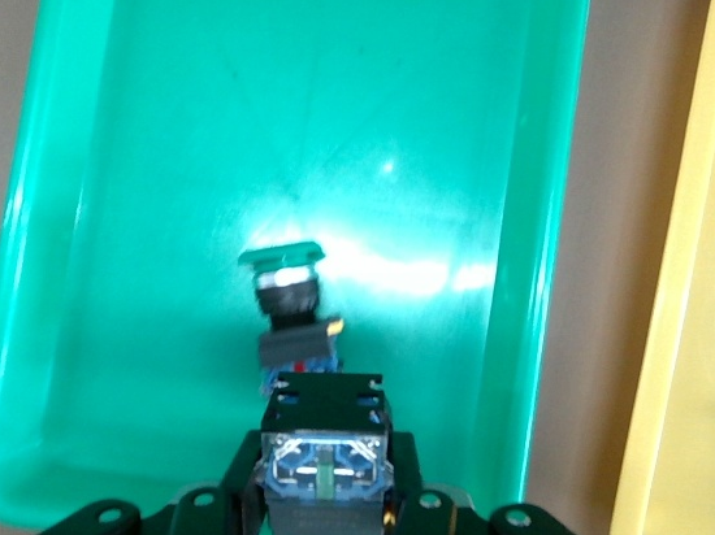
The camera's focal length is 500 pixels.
The point at (521, 122) and the push-button switch near (323, 472): which is further from the camera?
Answer:
The point at (521, 122)
how far is the point at (510, 257) from the point at (29, 295) in real life
Measure in cm.
Answer:
About 23.1 centimeters
Camera distance of the point at (29, 295)? Measure in cm.
Answer:
About 23.7 centimeters
Distance, the push-button switch near (323, 472) to the point at (238, 4)? Measure in cm.
Answer:
About 23.7 centimeters
